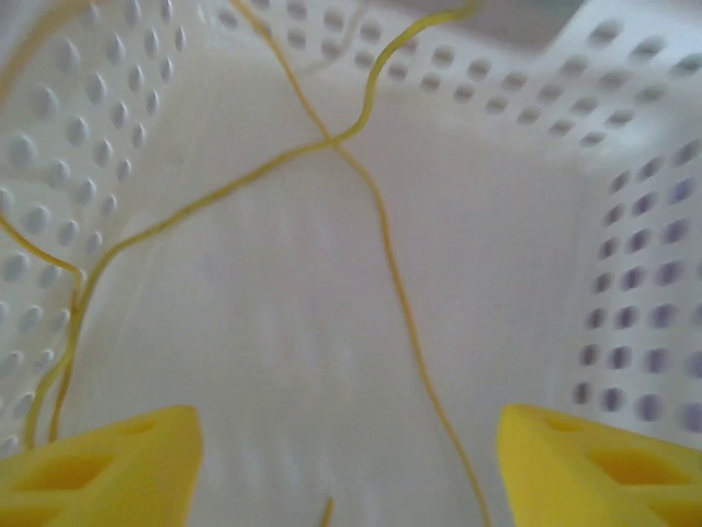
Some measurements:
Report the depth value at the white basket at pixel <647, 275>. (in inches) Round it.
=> 6 inches
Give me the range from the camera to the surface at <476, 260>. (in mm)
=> 188 millimetres
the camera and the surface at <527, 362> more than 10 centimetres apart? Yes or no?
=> yes
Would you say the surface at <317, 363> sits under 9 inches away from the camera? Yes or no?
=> yes
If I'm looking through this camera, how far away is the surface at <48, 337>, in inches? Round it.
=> 6 inches
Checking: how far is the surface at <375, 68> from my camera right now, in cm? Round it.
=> 18 centimetres
